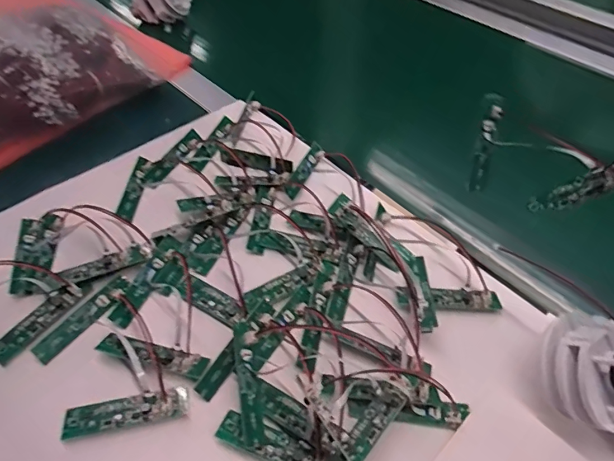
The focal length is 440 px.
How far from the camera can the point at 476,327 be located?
34.0 cm

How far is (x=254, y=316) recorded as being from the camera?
1.121ft

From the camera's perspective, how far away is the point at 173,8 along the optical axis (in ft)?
2.219

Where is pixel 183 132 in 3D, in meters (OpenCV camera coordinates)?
(-0.139, -0.110, 0.499)

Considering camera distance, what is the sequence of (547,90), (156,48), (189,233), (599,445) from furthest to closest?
(547,90), (156,48), (189,233), (599,445)

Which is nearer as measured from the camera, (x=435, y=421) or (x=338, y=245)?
(x=435, y=421)

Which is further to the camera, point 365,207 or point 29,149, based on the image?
point 29,149

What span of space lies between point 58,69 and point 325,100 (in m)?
0.982

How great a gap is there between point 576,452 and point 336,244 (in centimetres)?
22.4

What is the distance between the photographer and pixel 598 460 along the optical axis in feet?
0.932

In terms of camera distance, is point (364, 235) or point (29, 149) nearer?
point (364, 235)

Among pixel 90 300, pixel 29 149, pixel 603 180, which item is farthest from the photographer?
pixel 29 149

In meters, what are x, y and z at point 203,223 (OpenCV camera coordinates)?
(-0.095, -0.006, 0.406)

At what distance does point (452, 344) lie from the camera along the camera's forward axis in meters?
0.332

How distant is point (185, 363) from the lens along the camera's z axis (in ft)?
1.055

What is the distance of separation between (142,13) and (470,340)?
2.220 ft

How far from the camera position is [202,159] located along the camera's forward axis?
477 mm

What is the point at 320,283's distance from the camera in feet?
1.202

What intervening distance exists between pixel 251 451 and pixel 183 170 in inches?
11.59

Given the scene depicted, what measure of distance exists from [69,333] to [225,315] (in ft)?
0.394

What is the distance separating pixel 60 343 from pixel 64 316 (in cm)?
2.3

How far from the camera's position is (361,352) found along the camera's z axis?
330mm

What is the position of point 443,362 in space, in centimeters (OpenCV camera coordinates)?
(10.2, 9.8, 33.1)
